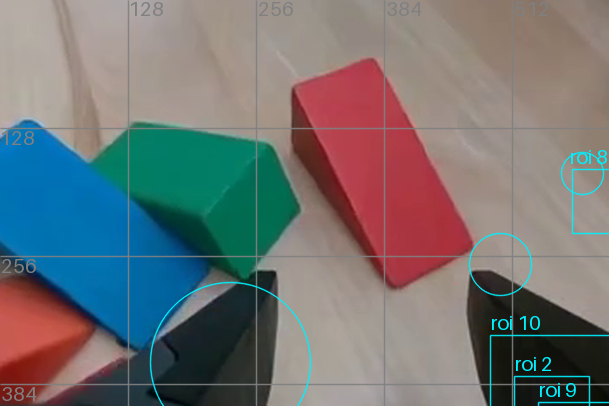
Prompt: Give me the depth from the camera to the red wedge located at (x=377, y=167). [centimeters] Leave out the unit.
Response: 15.9

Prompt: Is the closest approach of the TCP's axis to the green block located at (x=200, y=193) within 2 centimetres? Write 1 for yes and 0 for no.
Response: 0

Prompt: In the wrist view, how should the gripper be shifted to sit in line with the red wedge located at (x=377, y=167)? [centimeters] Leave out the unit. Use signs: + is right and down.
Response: [0.5, -0.7]

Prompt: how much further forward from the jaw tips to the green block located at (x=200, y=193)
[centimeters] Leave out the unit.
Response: 3.9

